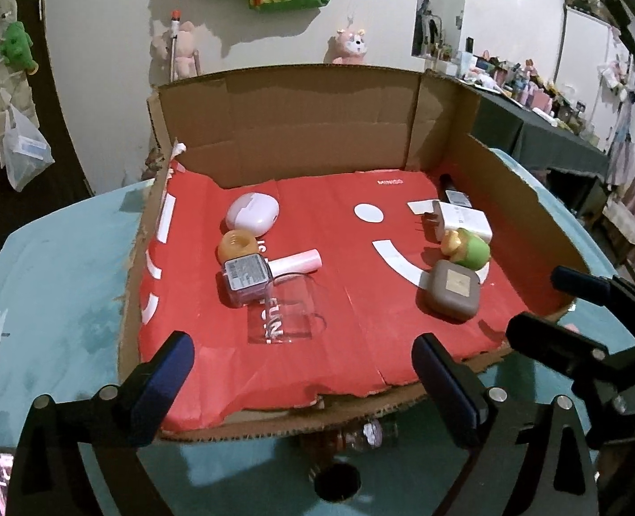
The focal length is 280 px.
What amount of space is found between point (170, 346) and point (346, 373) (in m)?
0.12

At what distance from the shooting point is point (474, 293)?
7.90 inches

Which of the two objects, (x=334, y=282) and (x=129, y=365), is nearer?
(x=129, y=365)

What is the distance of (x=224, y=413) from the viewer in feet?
0.47

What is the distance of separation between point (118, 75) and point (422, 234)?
1349 mm

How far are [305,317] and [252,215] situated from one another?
0.10m

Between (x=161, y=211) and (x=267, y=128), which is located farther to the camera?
(x=267, y=128)

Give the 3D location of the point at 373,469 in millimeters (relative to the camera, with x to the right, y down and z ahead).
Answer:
(37, 131, 132)

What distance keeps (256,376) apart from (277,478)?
71 mm

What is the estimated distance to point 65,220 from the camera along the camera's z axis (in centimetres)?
26.6

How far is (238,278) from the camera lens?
0.20 meters

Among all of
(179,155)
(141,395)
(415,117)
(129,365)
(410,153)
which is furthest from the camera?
(410,153)

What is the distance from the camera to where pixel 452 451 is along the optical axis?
0.450ft

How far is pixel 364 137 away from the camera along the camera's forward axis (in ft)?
0.98

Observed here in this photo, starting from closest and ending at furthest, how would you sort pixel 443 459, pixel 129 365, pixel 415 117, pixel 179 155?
pixel 129 365 < pixel 443 459 < pixel 179 155 < pixel 415 117

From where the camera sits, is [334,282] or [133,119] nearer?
[334,282]

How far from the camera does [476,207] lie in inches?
11.59

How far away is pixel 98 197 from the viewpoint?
0.30 m

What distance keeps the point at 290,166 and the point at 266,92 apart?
0.09 m

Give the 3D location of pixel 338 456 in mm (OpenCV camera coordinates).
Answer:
(15, 122, 138)

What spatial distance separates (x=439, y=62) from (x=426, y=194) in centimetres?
125.3

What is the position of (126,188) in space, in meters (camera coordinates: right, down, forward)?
(-0.267, -0.098, 0.311)

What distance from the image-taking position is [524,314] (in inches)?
3.79
